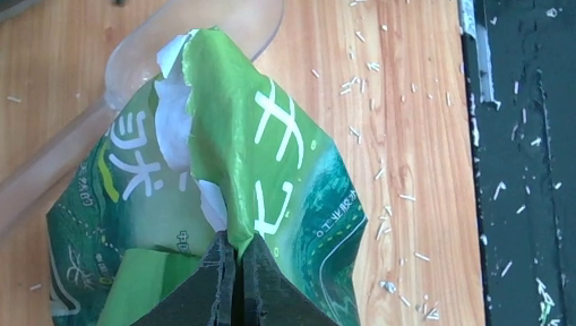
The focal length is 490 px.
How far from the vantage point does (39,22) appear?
0.297 meters

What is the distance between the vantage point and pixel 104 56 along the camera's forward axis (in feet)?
1.005

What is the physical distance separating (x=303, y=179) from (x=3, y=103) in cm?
20.9

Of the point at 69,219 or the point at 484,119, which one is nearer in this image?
the point at 69,219

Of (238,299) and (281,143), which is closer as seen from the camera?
(238,299)

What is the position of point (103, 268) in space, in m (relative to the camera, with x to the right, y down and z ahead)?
(-0.072, 0.041, 0.183)

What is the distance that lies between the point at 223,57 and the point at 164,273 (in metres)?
0.072

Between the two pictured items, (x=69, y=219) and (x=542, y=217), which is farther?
(x=542, y=217)

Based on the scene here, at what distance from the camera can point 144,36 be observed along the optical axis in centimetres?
30.5

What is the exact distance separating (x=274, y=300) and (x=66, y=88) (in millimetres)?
254

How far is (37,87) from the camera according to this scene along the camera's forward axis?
0.290 m

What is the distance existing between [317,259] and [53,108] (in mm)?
192

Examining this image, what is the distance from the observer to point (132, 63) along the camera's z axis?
0.297m

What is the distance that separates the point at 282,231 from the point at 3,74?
0.218 meters

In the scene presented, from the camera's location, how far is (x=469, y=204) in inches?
14.53

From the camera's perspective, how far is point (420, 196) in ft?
1.175

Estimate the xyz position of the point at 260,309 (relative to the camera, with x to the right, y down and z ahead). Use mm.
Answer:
(-5, 27, 89)

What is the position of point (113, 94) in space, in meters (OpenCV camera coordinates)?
(-0.106, -0.041, 0.290)

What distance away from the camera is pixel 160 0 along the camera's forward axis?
1.064ft

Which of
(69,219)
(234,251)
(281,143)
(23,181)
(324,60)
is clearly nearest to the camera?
(234,251)

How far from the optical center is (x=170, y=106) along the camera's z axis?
0.479ft

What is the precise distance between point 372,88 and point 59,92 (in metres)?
0.213

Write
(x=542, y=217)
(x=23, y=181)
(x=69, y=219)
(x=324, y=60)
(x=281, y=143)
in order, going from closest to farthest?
(x=281, y=143) → (x=69, y=219) → (x=23, y=181) → (x=324, y=60) → (x=542, y=217)
